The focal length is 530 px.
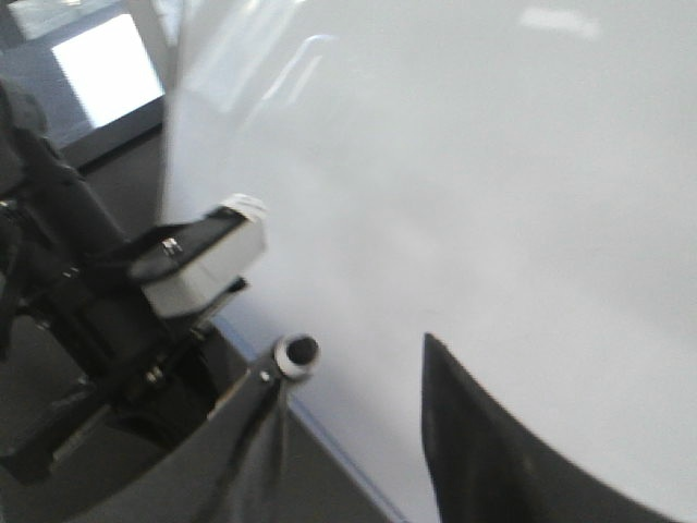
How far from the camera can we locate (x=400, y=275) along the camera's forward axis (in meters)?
0.469

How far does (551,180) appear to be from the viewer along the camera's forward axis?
35.8cm

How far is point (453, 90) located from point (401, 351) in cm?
22.5

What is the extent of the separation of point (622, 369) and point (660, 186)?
0.379 feet

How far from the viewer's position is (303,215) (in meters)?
0.553

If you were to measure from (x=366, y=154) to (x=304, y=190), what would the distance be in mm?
94

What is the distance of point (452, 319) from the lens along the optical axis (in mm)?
434

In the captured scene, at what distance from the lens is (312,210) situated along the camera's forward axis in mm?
542

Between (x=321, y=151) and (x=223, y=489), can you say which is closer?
(x=223, y=489)

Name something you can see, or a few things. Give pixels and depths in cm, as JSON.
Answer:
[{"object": "whiteboard", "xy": [490, 163], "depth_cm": 39.0}]

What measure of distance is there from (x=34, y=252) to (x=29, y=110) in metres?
0.077

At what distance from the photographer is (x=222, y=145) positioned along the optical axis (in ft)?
2.115

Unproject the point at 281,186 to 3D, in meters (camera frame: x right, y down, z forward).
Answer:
(-0.068, -0.066, 0.573)

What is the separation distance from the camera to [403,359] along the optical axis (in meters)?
0.479

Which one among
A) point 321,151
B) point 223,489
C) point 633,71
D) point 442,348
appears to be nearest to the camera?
point 223,489

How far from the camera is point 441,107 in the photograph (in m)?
0.414

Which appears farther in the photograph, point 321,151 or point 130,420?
point 321,151

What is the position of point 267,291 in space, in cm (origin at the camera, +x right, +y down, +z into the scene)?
(-9.0, 4.9, 62.0)
